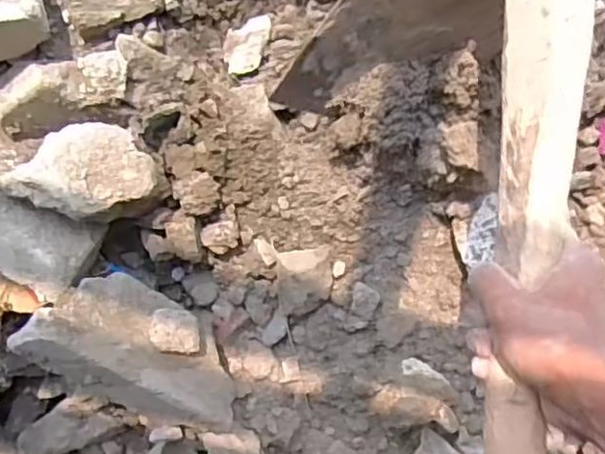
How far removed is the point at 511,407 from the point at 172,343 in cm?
33.5

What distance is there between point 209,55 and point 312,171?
16.4 cm

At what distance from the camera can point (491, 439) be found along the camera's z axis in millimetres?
409

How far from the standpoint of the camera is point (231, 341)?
0.71 metres

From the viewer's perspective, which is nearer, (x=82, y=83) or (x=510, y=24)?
(x=510, y=24)

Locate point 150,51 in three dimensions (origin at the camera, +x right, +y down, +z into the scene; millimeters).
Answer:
(-150, -172, 634)

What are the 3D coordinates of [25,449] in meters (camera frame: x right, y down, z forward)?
(-0.326, 0.262, 0.731)

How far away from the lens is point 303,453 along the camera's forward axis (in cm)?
71.2

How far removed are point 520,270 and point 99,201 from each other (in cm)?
36.4

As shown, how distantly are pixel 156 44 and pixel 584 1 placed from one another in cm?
38.8

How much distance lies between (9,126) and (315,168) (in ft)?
1.00

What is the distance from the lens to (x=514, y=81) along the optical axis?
0.43 meters

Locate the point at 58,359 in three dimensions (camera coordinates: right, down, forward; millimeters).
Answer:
(-224, 121, 574)

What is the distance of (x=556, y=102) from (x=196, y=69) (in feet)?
1.20

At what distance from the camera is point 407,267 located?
2.322 feet

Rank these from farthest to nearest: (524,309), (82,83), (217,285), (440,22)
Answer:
1. (217,285)
2. (82,83)
3. (440,22)
4. (524,309)

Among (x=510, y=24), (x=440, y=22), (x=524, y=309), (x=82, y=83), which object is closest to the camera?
(x=524, y=309)

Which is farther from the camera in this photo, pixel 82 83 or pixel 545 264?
pixel 82 83

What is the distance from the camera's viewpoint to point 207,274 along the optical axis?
722mm

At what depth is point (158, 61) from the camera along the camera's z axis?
64.0cm

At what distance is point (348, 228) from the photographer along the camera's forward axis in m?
0.69

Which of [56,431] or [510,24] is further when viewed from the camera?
[56,431]

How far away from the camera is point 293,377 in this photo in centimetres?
69.8
